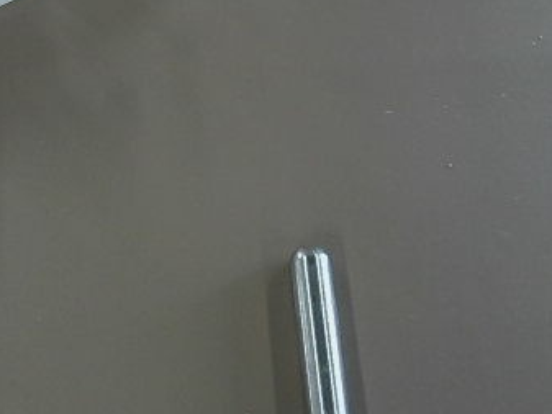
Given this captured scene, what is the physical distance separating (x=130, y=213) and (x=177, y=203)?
0.028 metres

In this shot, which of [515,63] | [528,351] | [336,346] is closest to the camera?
[336,346]

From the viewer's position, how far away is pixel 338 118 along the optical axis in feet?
1.535

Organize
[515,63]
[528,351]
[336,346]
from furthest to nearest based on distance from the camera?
[515,63], [528,351], [336,346]

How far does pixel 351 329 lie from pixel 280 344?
4.2 cm

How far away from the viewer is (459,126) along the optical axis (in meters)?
0.474

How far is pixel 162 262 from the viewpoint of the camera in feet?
1.444

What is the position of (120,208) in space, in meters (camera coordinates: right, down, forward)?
(-0.091, 0.001, 0.444)

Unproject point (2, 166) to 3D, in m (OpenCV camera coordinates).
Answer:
(-0.161, -0.024, 0.443)

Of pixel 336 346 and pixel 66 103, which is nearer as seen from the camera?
pixel 336 346

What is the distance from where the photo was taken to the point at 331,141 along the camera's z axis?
0.464 metres

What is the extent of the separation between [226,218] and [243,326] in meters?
0.063

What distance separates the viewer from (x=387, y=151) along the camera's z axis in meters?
0.466

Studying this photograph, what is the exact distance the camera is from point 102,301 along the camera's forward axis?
0.433 metres

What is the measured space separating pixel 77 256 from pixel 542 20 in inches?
12.93

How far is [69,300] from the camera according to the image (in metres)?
0.431

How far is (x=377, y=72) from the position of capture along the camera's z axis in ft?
1.563

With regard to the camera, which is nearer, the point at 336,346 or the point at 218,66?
the point at 336,346

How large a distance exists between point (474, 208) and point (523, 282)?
51 mm

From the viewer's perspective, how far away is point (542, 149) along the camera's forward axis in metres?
0.475

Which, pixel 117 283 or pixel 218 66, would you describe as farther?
pixel 218 66

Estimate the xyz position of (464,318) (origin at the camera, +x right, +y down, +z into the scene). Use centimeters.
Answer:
(10.9, 6.5, 45.0)

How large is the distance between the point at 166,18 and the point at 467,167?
208mm
